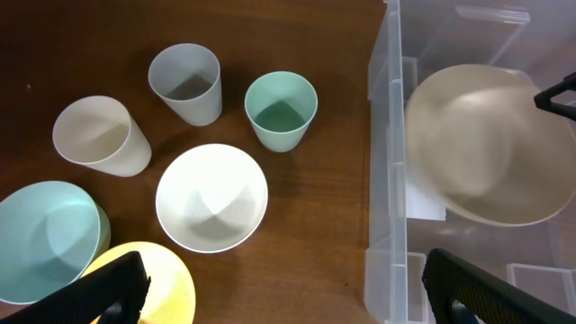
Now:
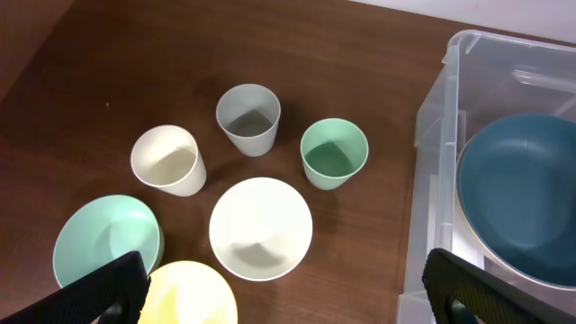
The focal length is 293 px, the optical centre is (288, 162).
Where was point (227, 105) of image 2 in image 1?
[162, 69]
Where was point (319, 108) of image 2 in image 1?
[268, 69]
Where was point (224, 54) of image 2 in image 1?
[159, 21]
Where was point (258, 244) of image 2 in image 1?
[214, 216]
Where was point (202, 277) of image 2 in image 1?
[154, 257]
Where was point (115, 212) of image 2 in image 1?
[49, 203]
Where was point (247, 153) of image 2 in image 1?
[193, 123]
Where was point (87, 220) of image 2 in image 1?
[15, 214]
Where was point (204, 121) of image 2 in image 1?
[143, 95]
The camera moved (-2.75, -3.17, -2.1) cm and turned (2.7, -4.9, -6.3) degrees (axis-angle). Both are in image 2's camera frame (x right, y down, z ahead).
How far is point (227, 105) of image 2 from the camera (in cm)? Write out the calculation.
Match in image 1: (162, 69)
Lens distortion: small
Without the rotation = (162, 69) rotated by (-2.7, 4.9, 6.3) degrees = (202, 75)
Disparity in y = 75 − 105 = -30 px
Pixels from centre = 75 − 162 = -87 px
Depth = (focal length × move down − pixels from centre × move ahead) / disparity = (293 × (-3.17) − (-87) × (-2.1)) / (-30) = (-928.81 − 182.7) / (-30) = -1111.51 / (-30) = 37.1 cm
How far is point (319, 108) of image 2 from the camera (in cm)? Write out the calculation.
Match in image 1: (268, 69)
Lens distortion: small
Without the rotation = (268, 69) rotated by (-2.7, 4.9, 6.3) degrees = (303, 84)
Disparity in y = 84 − 108 = -24 px
Pixels from centre = 84 − 162 = -78 px
Depth = (focal length × move down − pixels from centre × move ahead) / disparity = (293 × (-3.17) − (-78) × (-2.1)) / (-24) = (-928.81 − 163.8) / (-24) = -1092.61 / (-24) = 45.5 cm
